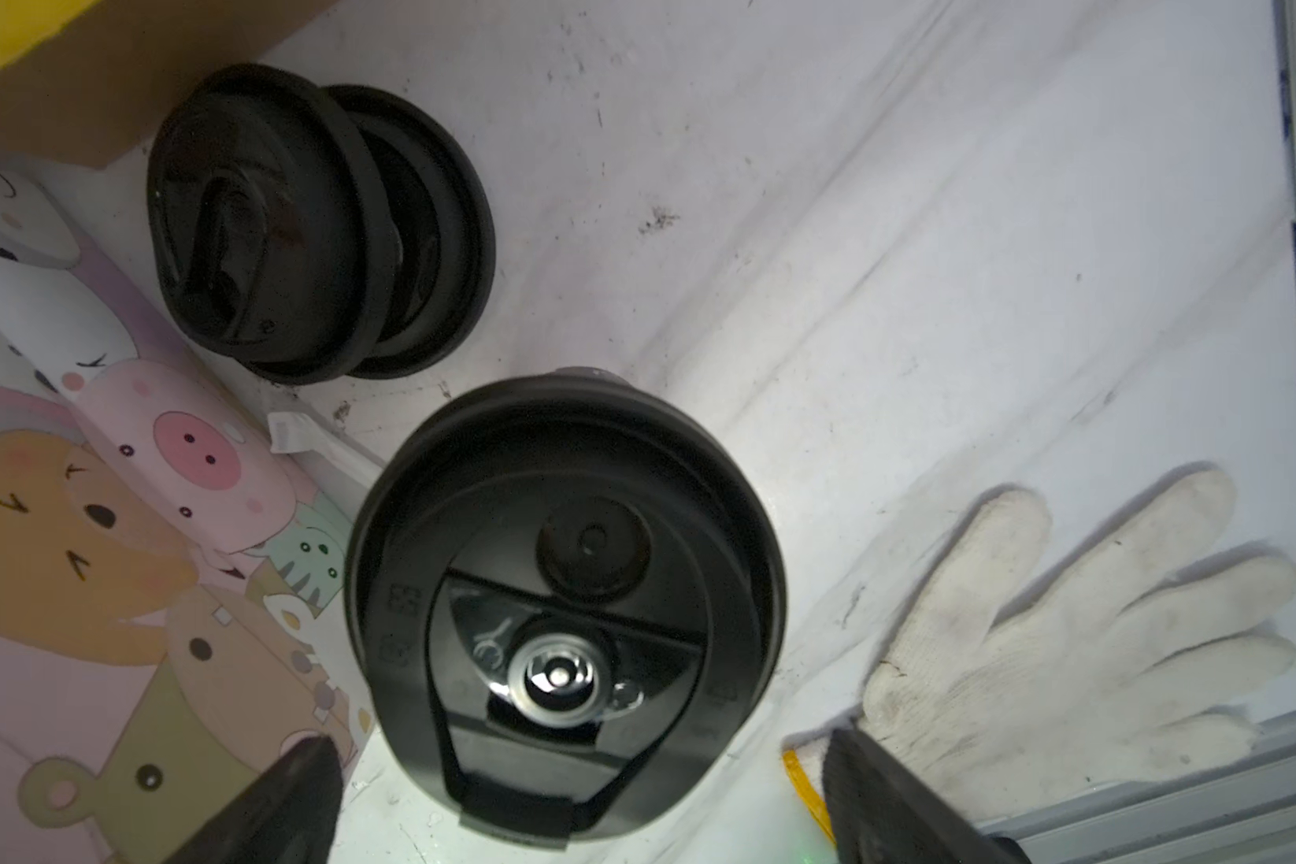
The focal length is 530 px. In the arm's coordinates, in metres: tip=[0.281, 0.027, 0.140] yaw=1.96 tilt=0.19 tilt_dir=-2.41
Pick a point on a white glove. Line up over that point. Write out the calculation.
White glove: pixel (1034, 706)
Where the gripper would land: (572, 745)
Gap right in the image: about 0.194 m
Gap up in the image: about -0.087 m (as if seen from straight overhead; perspective puts the point's pixel above the landing spot)
Image right, in the arm's axes = (cos(yaw), sin(yaw)) = (cos(1.96), sin(1.96)) = (-0.379, 0.925)
Image up, in the arm's axes = (-sin(yaw), cos(yaw)) = (-0.925, -0.379)
Move = gap right * image right + gap up * image up = 0.194 * (-0.379, 0.925) + (-0.087) * (-0.925, -0.379) = (0.007, 0.212) m
Goal = tip + move = (0.281, 0.027) + (0.007, 0.212) = (0.288, 0.239) m
Length of the move = sqrt(0.007^2 + 0.212^2) = 0.212 m
Lined up already (within 0.02 m)? 0.212 >= 0.02, so no
